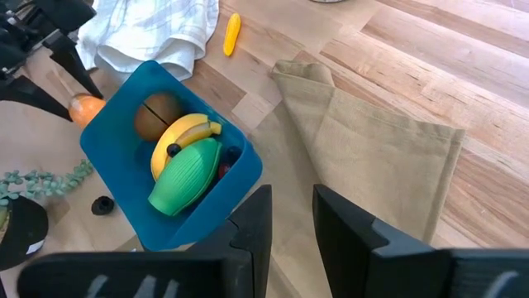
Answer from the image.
If the camera image is displayed rotated a half-turn, which side, left or right, would the yellow banana at x=192, y=128 be on relative to the white care label at x=34, y=247? left
Do you disagree or agree: the gripper isn't to the left of the white care label at x=34, y=247 in the wrist camera image. agree
Would you need to subtract from the blue container at x=118, y=152's x-coordinate to reach the centre's x? no
